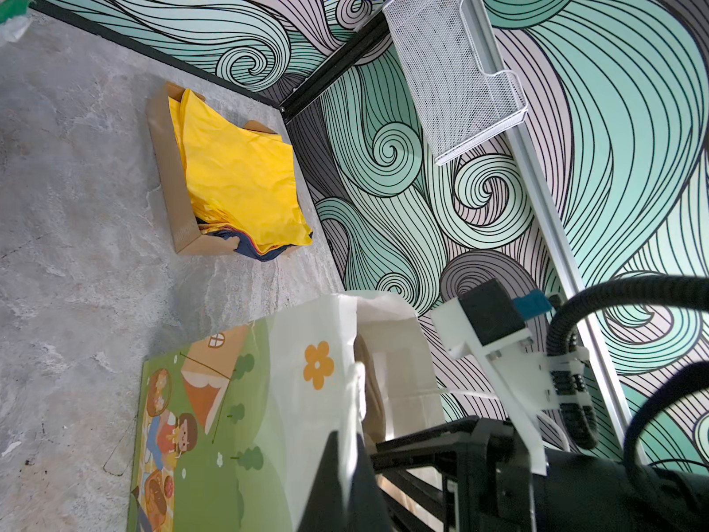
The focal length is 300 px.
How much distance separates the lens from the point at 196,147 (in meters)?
0.404

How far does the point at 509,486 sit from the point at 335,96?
742mm

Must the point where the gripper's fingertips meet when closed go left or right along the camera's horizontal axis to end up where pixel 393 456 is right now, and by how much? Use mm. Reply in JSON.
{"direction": "right", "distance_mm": 28}

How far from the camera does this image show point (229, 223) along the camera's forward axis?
37.5cm

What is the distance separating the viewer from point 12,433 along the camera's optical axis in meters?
0.218

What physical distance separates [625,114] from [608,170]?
79mm

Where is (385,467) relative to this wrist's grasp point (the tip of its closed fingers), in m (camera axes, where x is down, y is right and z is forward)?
(0.061, 0.024, 0.087)

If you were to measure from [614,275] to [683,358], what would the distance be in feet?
0.517

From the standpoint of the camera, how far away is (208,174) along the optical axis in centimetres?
41.0

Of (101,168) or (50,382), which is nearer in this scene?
(50,382)

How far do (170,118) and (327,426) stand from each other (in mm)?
412

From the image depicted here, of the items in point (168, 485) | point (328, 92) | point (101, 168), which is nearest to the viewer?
point (168, 485)

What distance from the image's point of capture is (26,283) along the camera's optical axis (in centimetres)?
25.3

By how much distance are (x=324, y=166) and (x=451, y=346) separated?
0.646 m

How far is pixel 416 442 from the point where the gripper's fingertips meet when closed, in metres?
0.119

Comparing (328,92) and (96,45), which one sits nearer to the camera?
(96,45)

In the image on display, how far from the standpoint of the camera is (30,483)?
21.7 centimetres

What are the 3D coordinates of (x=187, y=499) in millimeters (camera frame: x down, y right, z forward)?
(160, -123, 208)

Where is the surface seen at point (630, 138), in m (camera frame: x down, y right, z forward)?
(-0.188, 0.435, 0.496)

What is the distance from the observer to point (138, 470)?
263 millimetres

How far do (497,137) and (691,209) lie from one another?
298 mm

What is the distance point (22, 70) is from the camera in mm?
303

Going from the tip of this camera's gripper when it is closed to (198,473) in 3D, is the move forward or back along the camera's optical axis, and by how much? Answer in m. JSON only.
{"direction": "forward", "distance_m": 0.112}

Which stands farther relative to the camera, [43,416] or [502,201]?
[502,201]

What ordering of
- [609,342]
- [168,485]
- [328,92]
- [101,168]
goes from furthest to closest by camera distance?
[328,92] → [609,342] → [101,168] → [168,485]

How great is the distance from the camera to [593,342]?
533 mm

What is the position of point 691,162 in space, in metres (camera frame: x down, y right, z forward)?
(-0.144, 0.499, 0.472)
